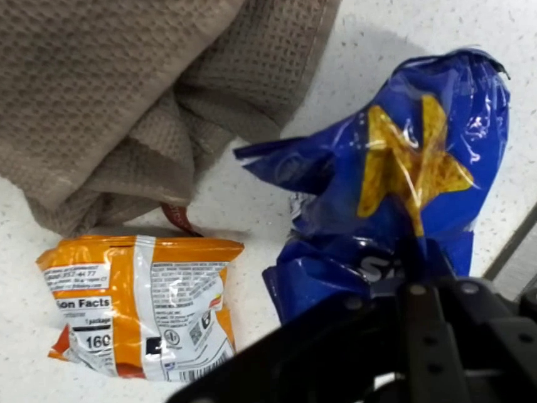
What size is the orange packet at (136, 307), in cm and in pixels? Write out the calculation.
Actual span ≈ 10.0 cm
Opposite edges: (55, 303), (229, 312)
Span in the image = √((229 - 55)² + (312 - 303)²) = 174 px
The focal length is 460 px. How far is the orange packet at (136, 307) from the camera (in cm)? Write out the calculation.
Depth = focal length × actual span / span in the image = 460 × 10.0 / 174 = 26.4 cm
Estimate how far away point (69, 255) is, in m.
0.247
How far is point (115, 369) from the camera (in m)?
0.270
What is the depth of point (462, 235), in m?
0.165
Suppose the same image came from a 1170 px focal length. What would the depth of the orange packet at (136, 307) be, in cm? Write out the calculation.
Depth = focal length × actual span / span in the image = 1170 × 10.0 / 174 = 67.2 cm
